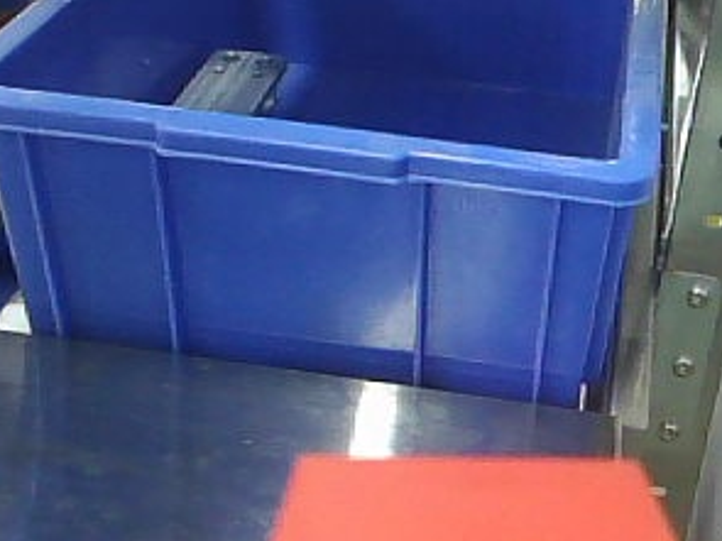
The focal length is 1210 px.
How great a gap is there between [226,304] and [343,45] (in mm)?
436

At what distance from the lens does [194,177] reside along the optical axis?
0.619 m

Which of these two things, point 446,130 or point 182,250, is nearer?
point 182,250

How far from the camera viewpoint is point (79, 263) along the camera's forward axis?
0.669 metres

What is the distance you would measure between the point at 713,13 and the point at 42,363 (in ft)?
1.355

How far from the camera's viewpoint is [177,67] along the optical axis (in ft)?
2.919

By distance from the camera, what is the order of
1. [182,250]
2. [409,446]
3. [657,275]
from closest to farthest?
1. [409,446]
2. [182,250]
3. [657,275]

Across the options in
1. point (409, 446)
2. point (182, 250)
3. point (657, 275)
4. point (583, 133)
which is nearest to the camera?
point (409, 446)

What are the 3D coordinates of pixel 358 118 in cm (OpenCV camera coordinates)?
(-0.1, -12.1, 97.4)

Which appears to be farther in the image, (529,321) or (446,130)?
(446,130)

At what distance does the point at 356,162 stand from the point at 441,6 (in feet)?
1.527

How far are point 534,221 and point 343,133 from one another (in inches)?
4.01

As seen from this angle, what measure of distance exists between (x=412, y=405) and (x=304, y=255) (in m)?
0.096

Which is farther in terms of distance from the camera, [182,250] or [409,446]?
[182,250]

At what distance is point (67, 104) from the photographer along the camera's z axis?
0.611m

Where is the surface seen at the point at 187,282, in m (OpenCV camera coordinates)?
(-0.093, 0.007, 0.659)

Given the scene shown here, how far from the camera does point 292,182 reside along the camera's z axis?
60.7 cm

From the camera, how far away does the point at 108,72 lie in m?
0.780

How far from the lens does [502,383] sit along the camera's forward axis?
648mm

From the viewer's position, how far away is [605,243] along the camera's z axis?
593 millimetres

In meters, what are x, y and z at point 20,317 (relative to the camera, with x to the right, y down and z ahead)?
(-0.202, 0.029, 0.743)

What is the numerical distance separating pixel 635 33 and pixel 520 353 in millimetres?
211

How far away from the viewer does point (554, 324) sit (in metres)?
0.622
